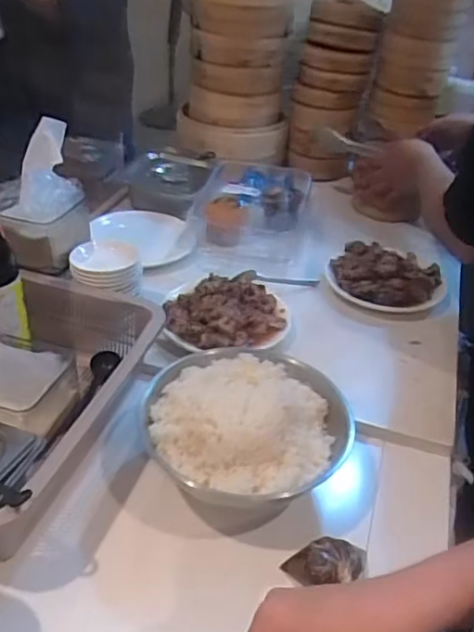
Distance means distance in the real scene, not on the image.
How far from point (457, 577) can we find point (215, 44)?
1.135 m

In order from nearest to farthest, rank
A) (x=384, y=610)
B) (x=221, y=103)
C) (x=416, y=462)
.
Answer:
(x=384, y=610) < (x=416, y=462) < (x=221, y=103)

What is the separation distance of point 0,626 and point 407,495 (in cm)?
49.9

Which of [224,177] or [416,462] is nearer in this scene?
[416,462]

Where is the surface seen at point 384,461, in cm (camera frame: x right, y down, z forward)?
(19.2, 19.0, 73.6)

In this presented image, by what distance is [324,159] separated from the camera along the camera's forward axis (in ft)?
4.422

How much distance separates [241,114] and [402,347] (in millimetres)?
675

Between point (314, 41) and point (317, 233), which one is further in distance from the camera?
point (314, 41)

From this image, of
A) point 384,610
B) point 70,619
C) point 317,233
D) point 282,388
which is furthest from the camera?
point 317,233

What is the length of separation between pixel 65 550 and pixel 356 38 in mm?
1150

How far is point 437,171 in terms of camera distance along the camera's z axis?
1082mm

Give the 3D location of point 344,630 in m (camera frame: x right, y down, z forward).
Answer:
(0.060, 0.176, 0.308)

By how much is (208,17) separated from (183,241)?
49.1 cm

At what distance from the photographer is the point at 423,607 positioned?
0.312m

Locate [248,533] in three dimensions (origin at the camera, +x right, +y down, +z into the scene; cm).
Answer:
(1.2, 23.5, 60.7)

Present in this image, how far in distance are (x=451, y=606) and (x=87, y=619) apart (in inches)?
13.74

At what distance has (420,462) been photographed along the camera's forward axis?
734 mm

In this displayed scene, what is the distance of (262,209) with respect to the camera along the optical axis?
110.2cm

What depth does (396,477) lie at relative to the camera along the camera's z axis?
2.421 ft

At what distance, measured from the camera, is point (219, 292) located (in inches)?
34.42

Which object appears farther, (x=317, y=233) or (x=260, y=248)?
(x=317, y=233)

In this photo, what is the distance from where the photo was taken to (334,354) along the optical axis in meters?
0.824

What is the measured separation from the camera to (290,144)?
53.13 inches
